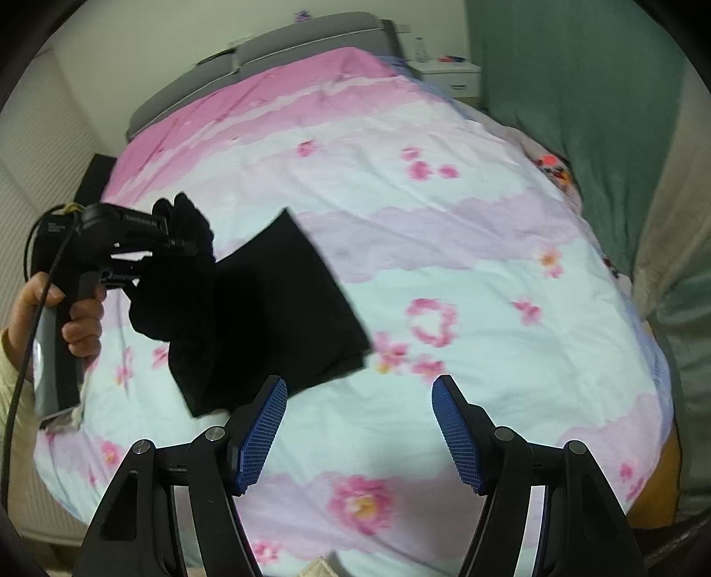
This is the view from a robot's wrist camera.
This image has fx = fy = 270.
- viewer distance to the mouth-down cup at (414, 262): Mouth-down cup not visible
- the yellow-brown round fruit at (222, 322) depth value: No yellow-brown round fruit in view
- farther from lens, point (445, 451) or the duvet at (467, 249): The duvet at (467, 249)
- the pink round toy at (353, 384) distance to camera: Not in view
